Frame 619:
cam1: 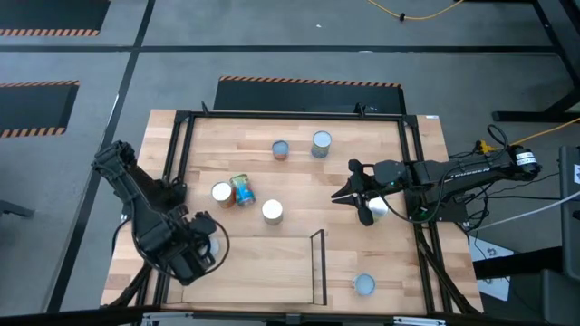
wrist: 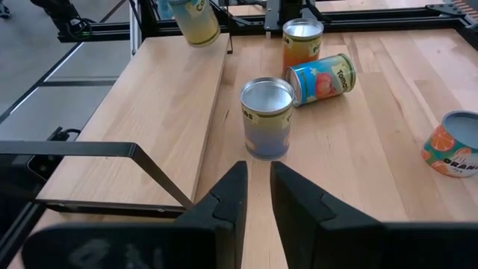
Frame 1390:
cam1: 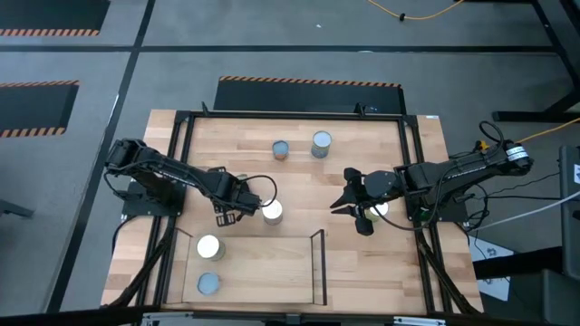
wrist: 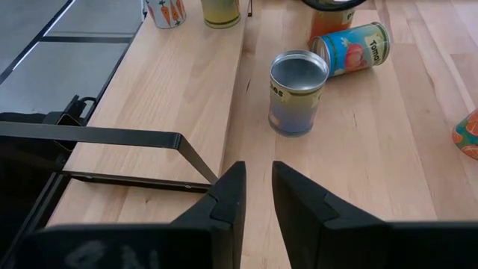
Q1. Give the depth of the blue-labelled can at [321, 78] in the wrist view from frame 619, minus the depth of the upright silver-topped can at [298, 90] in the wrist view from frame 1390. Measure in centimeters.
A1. 11.2

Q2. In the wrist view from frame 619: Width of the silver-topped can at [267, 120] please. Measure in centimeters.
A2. 5.9

